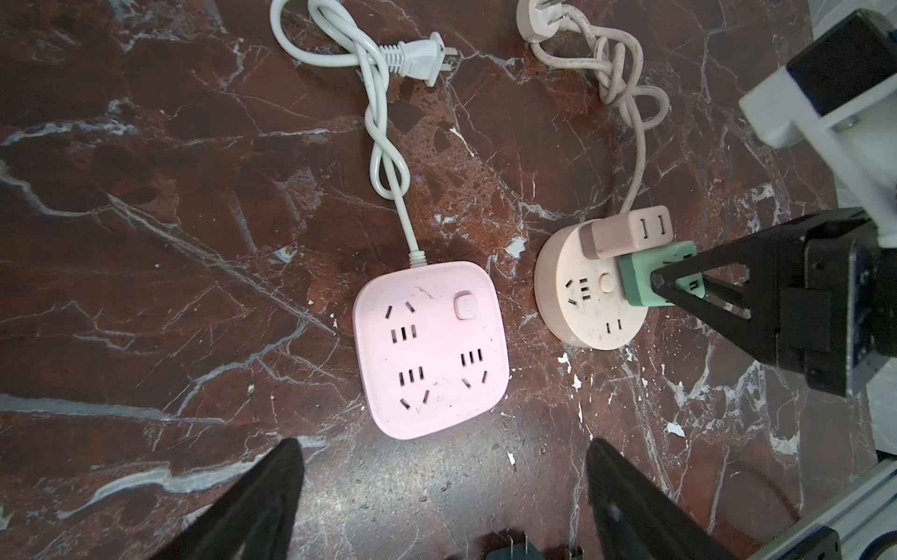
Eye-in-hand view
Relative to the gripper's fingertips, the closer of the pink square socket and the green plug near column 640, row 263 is the pink square socket.
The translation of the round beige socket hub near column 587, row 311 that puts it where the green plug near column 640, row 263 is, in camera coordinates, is 1.4 inches right, 1.4 inches up and 0.4 inches back.
